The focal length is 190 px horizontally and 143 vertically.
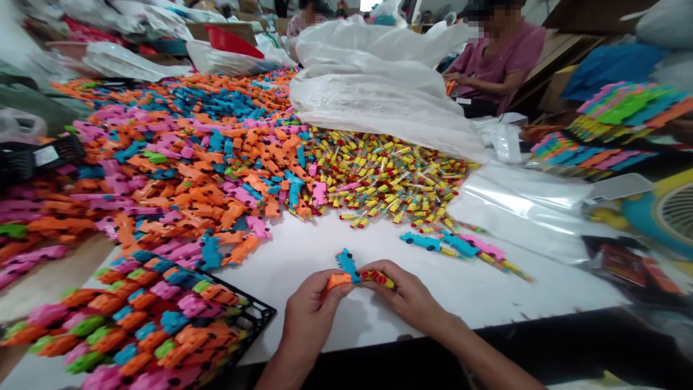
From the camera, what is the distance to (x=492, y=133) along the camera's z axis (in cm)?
73.6

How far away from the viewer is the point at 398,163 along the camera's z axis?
1.490ft

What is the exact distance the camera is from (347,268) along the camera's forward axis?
332 mm

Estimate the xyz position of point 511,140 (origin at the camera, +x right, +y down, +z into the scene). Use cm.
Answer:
(58.1, -25.2, 67.3)

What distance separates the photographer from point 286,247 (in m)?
0.37

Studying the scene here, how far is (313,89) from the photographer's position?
1.772 feet

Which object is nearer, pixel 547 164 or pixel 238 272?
pixel 238 272

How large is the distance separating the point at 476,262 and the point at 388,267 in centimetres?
21.9

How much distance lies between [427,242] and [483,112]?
2.925ft

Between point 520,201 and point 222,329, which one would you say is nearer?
point 222,329

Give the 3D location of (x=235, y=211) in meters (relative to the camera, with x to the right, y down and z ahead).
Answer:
(-0.229, 0.044, 0.376)

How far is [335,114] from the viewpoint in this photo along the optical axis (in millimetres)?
462

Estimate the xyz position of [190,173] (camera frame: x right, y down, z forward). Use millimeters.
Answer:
(-345, -63, 406)

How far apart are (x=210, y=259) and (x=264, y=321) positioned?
0.16 meters

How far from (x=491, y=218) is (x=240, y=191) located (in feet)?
1.87

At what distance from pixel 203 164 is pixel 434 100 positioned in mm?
704

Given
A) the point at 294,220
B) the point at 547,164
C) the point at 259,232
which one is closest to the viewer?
the point at 259,232

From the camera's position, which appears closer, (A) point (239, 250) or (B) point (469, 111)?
(A) point (239, 250)

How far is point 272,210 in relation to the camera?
40.9cm

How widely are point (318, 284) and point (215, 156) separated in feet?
1.39

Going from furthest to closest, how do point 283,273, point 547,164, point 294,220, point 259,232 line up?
1. point 547,164
2. point 294,220
3. point 259,232
4. point 283,273

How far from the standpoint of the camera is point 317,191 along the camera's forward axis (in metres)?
0.44

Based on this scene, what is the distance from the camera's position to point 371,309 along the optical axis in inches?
11.44
